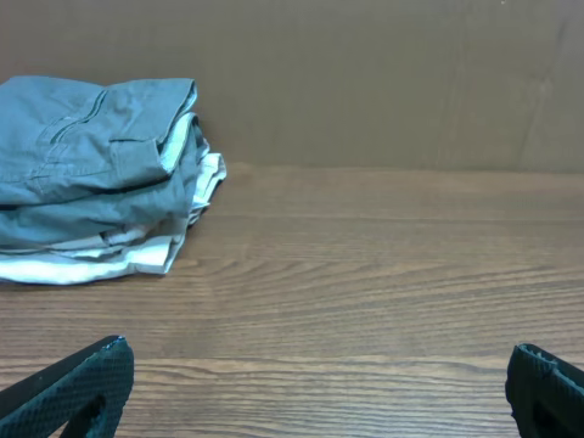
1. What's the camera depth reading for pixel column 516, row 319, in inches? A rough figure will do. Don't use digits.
thirteen inches
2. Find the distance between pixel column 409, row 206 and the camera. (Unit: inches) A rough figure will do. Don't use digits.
twenty inches
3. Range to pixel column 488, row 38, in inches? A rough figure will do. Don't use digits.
twenty inches
